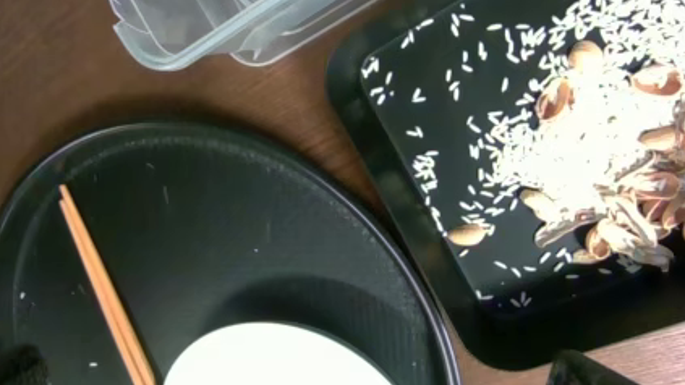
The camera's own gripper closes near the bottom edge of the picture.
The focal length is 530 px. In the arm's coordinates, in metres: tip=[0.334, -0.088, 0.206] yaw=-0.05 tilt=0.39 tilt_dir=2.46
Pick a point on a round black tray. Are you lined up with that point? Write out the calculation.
Round black tray: pixel (235, 240)
Where the gripper would land: (416, 174)
Error right in the picture ~ -0.112 m
Error up in the picture ~ -0.051 m
Picture right, in the arm's axes = (cos(yaw), sin(yaw)) = (cos(-0.05), sin(-0.05)) = (0.999, -0.050)
Picture up, in the arm's axes = (-sin(yaw), cos(yaw)) = (0.050, 0.999)
Move = error right * picture right + error up * picture up = -0.112 * (0.999, -0.050) + (-0.051) * (0.050, 0.999) = (-0.114, -0.045) m
Target = tip + move = (0.334, -0.088) + (-0.114, -0.045) = (0.220, -0.133) m
Length of the move = sqrt((-0.114)**2 + (-0.045)**2) = 0.123 m
Lined up (within 0.02 m)? 0.123 >= 0.02, so no
